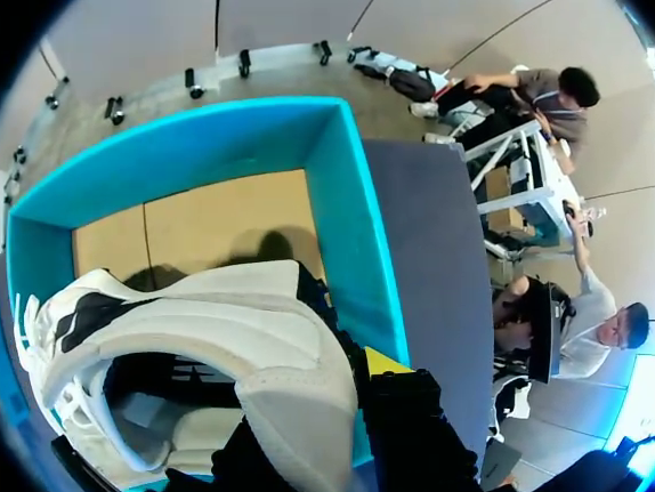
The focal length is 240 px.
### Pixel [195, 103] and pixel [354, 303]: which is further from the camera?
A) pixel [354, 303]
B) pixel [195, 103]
B

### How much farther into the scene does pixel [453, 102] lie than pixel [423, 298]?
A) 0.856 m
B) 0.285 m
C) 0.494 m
A

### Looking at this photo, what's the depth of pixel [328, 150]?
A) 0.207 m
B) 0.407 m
A

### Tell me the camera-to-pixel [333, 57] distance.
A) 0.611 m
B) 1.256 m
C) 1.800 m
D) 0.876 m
B

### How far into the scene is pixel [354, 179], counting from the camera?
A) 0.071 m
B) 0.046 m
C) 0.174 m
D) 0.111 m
C

